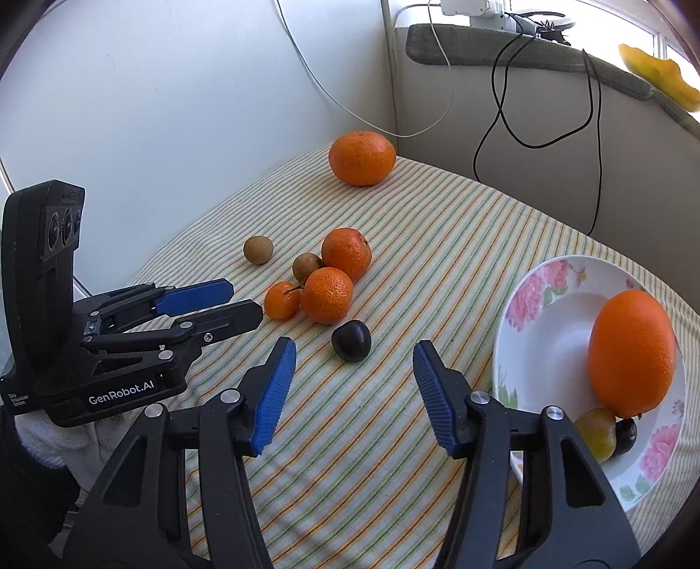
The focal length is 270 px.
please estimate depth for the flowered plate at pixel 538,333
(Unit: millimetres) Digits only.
131
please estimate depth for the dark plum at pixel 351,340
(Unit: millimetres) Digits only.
152
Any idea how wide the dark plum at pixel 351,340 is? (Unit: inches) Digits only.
0.9
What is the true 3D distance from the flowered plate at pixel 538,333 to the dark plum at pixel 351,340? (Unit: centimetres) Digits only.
11.5
